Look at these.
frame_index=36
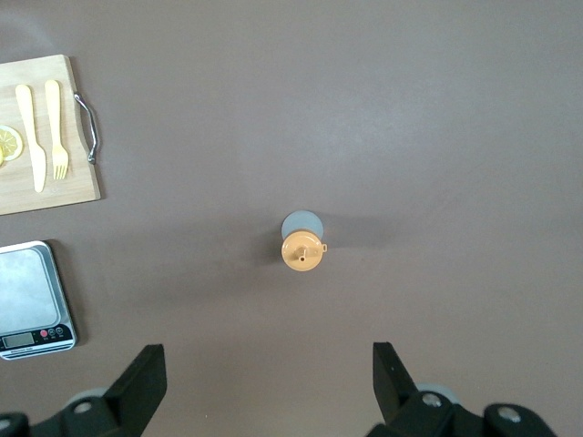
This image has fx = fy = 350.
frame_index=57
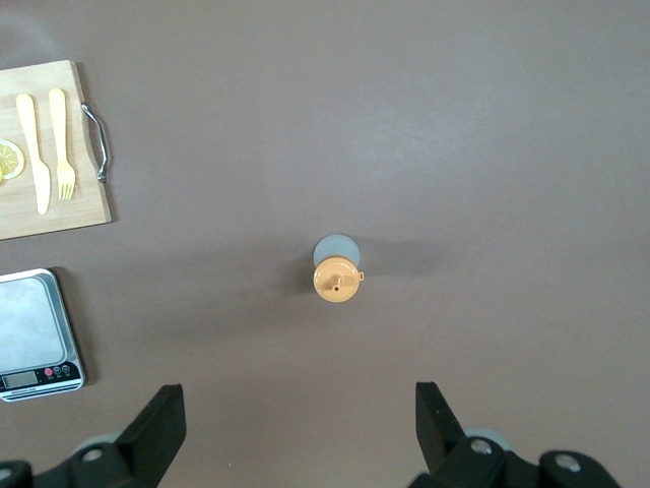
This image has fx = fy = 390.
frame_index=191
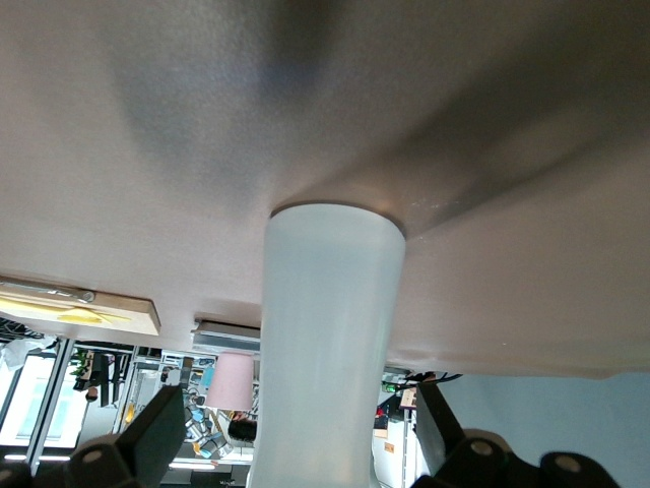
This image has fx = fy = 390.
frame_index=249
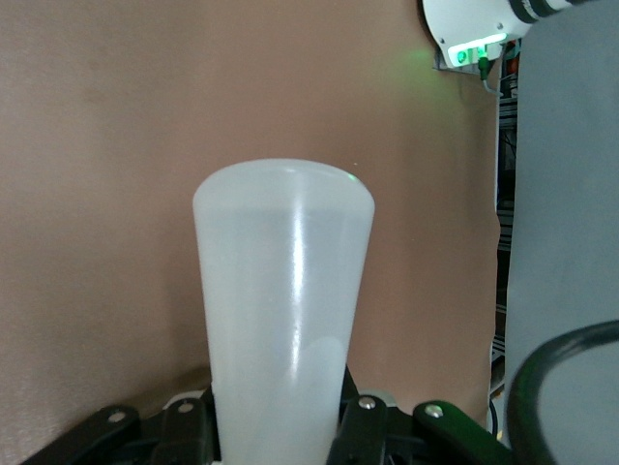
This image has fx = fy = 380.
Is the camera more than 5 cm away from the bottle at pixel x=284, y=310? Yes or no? Yes.
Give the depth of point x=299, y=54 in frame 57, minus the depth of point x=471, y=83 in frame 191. 47.0 cm.
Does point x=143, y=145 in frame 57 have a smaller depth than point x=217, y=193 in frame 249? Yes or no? No.
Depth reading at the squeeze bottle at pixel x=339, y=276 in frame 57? 44.8 cm.
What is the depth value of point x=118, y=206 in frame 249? 31.9 cm.
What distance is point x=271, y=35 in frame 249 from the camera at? 38.8 cm.
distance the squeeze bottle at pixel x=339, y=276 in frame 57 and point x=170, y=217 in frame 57 31.3 cm.
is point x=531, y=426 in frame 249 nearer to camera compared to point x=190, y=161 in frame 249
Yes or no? Yes.
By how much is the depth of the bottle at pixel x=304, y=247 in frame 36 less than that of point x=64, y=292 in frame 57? 18.0 cm.
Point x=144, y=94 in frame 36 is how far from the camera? 58.5 cm.
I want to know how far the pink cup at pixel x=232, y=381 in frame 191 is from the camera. 61.9 cm.
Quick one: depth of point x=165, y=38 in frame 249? 32.5 cm.
